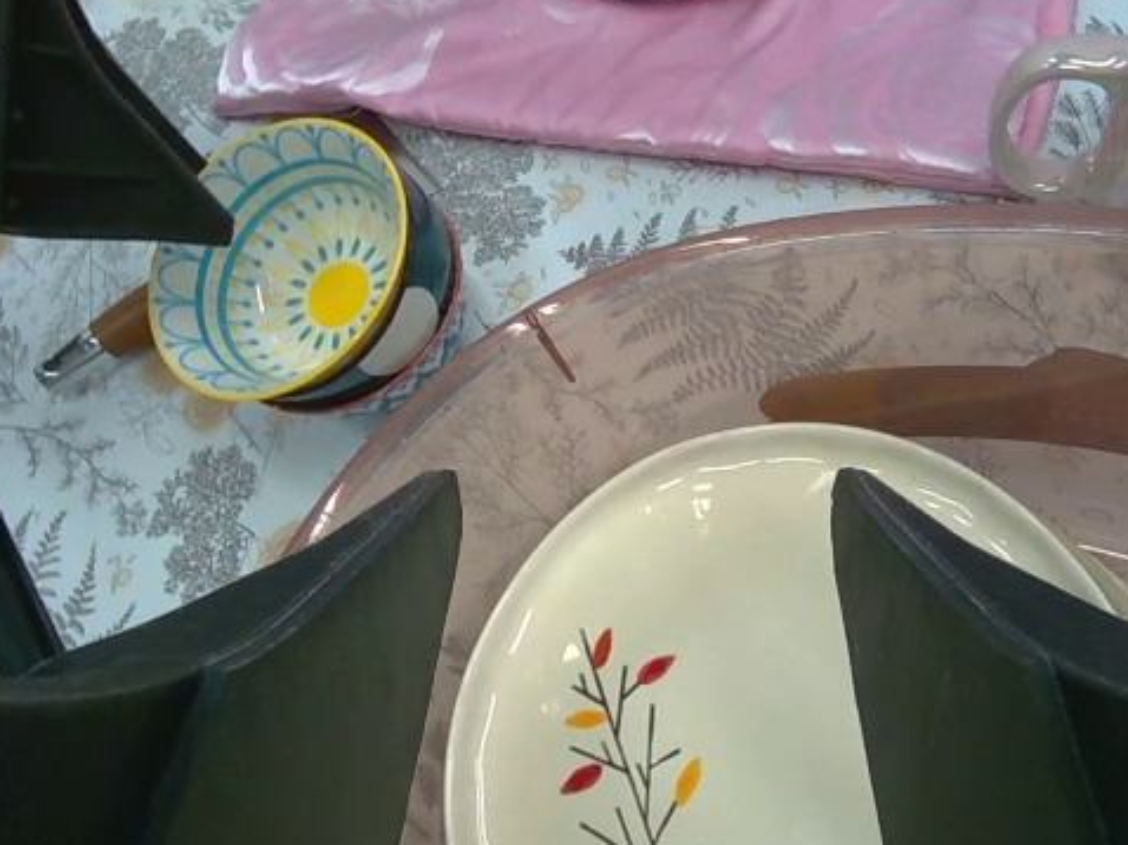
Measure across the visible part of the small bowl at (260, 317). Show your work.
Physical span ≈ 12.1 cm
Edge pixels: (208, 395), (360, 131)
Span in pixels = √((360 − 208)² + (395 − 131)²) = 305 px
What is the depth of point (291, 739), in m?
0.082
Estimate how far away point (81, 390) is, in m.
0.490
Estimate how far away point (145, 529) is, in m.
0.444
